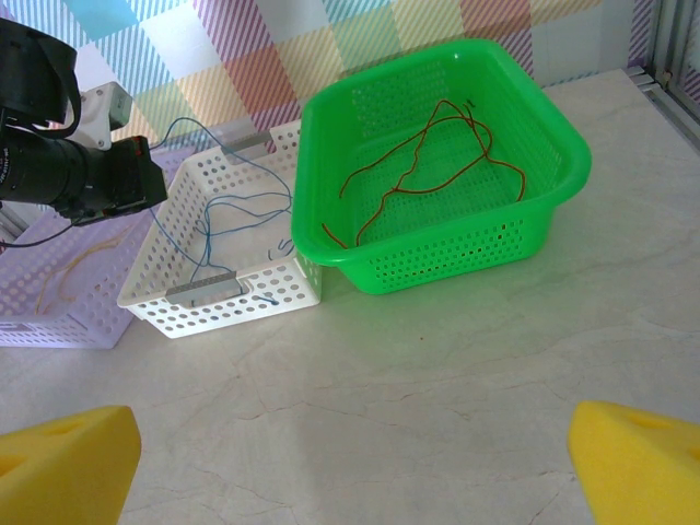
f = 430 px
From the image, the width of the green basket is estimated at 26.7 cm.
